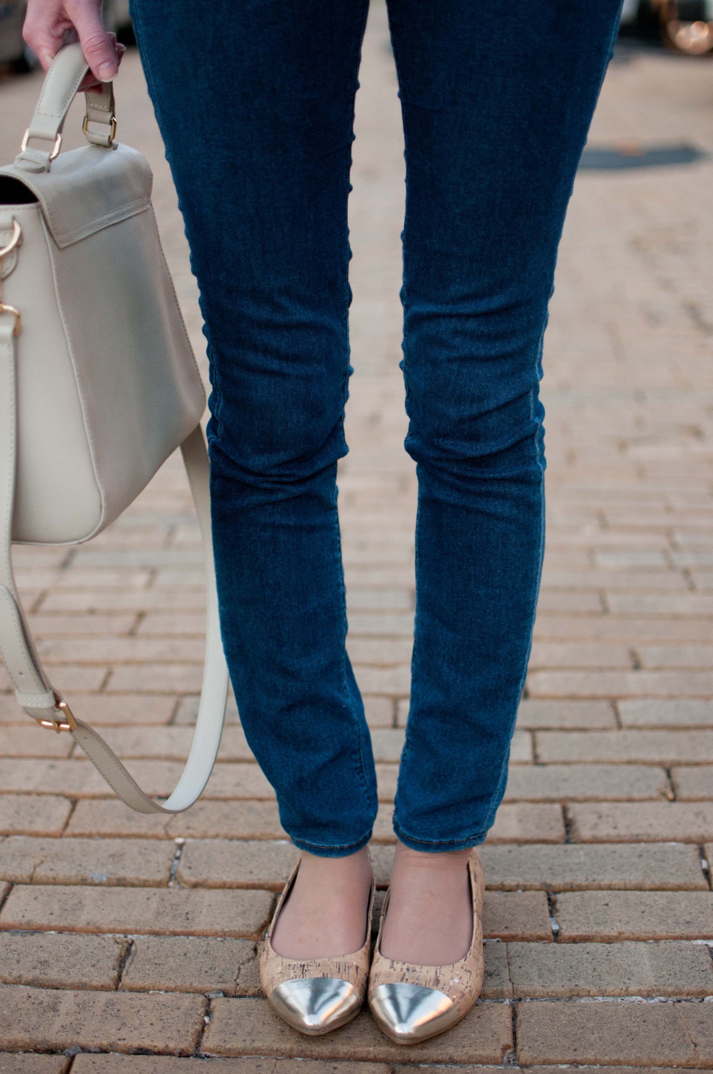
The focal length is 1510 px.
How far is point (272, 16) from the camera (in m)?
1.15
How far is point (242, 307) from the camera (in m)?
1.23
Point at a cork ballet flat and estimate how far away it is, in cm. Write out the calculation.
Position in the image: (428, 985)
Opposite edges: (390, 1036), (482, 871)
Size in the image = √((482 - 390)² + (1036 - 871)²) = 189 px
True size ≈ 16.8 cm
Depth = focal length × true size / size in the image = 1510 × 16.8 / 189 = 134.2 cm
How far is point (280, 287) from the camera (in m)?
1.22
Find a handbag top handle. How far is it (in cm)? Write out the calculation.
Position in the image: (59, 108)
Opposite edges: (34, 171), (88, 64)
Size in the image = √((88 - 34)² + (171 - 64)²) = 120 px
True size ≈ 9.6 cm
Depth = focal length × true size / size in the image = 1510 × 9.6 / 120 = 120.8 cm
